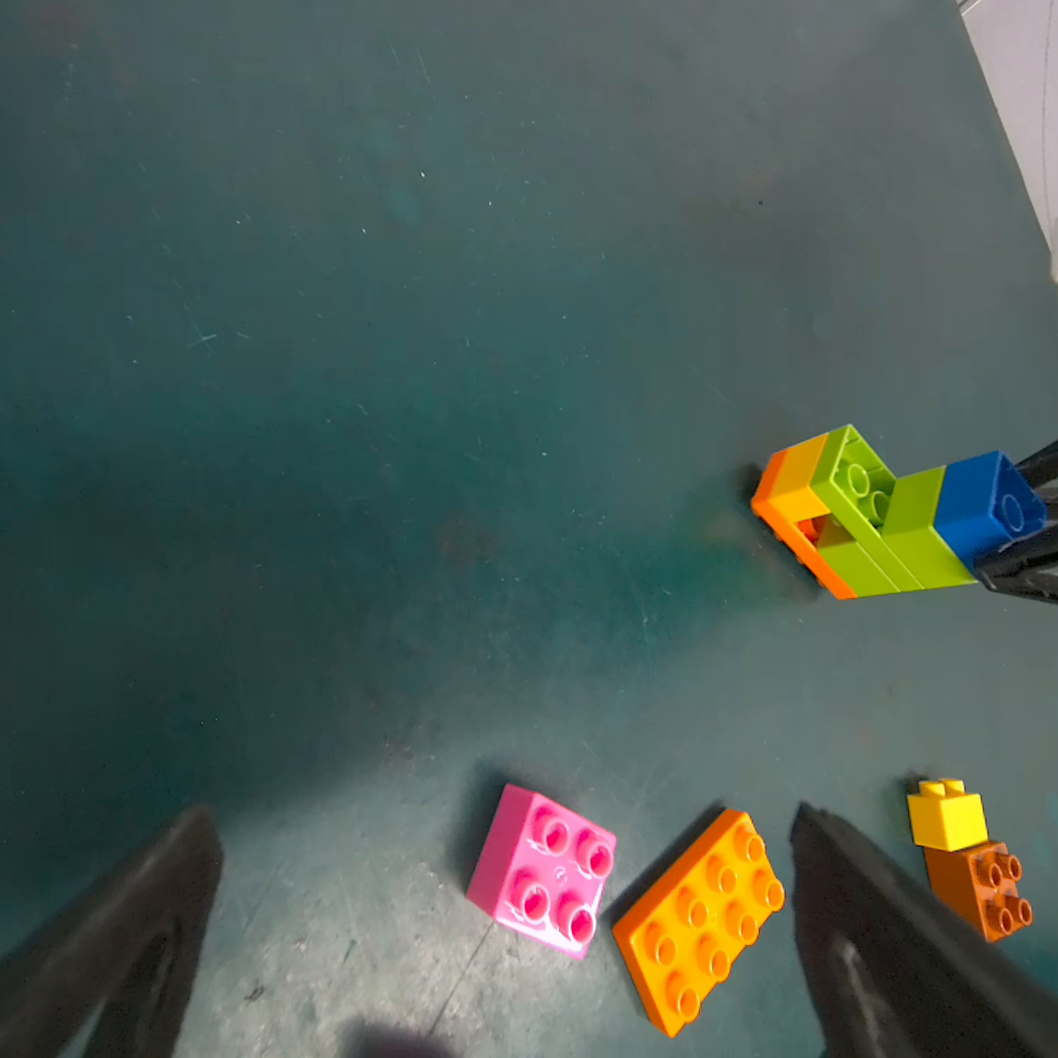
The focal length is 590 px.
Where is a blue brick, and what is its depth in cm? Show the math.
Position in the image: (992, 509)
Edges: (935, 528), (1024, 481)
Apparent size = sqrt((1024 - 935)^2 + (528 - 481)^2) = 101 px
Actual size: about 3.5 cm
Distance from the camera = focal length * actual size / apparent size = 590 * 3.5 / 101 = 20.4 cm
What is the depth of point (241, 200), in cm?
18.4
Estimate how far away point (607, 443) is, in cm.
22.9
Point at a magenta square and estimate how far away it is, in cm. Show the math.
Position in the image: (546, 861)
Edges: (483, 849), (601, 892)
Apparent size = sqrt((601 - 483)^2 + (892 - 849)^2) = 126 px
Actual size: about 3.5 cm
Distance from the camera = focal length * actual size / apparent size = 590 * 3.5 / 126 = 16.4 cm
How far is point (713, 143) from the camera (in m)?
0.307
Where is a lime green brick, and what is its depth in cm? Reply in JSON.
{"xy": [921, 548], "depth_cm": 22.1}
